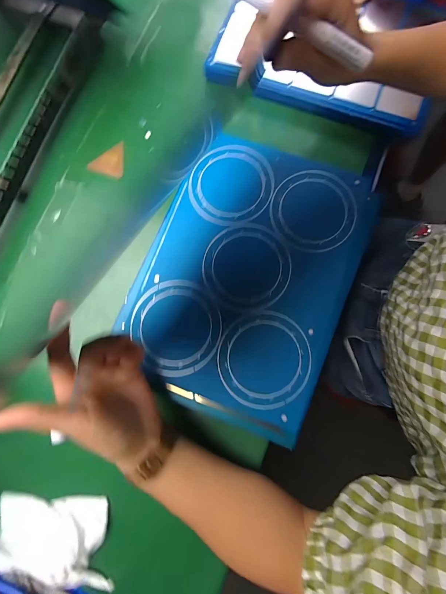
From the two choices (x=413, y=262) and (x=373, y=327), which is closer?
(x=413, y=262)

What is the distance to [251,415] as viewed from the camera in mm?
302

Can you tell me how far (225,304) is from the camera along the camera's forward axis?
318mm

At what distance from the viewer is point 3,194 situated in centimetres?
36.0

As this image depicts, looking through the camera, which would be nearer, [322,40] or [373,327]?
[322,40]

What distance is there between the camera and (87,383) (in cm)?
27.2

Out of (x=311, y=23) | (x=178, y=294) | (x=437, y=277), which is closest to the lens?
(x=311, y=23)

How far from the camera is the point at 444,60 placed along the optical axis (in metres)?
0.24

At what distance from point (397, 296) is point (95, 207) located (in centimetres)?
40.4

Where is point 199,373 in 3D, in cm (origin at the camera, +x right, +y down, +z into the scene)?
(-2.2, 8.2, 31.3)

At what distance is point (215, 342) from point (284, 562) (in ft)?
0.69

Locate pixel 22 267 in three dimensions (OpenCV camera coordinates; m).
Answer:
(-0.245, -0.039, 0.378)

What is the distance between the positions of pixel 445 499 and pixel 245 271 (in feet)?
0.84

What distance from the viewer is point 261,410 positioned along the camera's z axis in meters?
0.30

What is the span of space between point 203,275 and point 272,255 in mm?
83

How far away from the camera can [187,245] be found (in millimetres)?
330

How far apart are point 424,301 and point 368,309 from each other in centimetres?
14.5

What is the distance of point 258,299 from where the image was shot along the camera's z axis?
314 millimetres

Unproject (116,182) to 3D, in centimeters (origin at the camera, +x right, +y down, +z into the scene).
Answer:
(-13.7, -15.3, 38.2)

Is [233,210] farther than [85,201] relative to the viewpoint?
No

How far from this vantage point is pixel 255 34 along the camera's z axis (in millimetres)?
185

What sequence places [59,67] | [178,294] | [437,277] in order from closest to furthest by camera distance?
1. [437,277]
2. [178,294]
3. [59,67]

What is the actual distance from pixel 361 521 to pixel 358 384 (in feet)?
0.75
